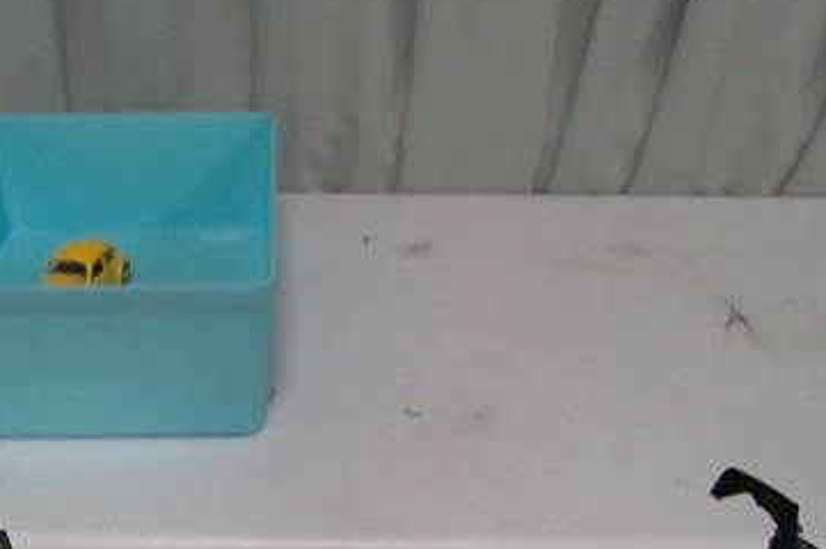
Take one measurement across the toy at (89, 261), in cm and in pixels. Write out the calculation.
True size ≈ 5.5 cm
Opposite edges: (49, 261), (126, 261)
Apparent size = 126 - 49 = 77 px
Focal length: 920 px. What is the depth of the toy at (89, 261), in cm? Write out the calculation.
Distance from the camera = focal length * true size / apparent size = 920 * 5.5 / 77 = 65.7 cm
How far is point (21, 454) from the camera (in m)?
0.517
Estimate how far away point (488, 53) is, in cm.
71.7
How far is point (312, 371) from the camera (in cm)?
58.9
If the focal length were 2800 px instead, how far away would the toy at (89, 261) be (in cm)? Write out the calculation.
Distance from the camera = focal length * true size / apparent size = 2800 * 5.5 / 77 = 200.0 cm
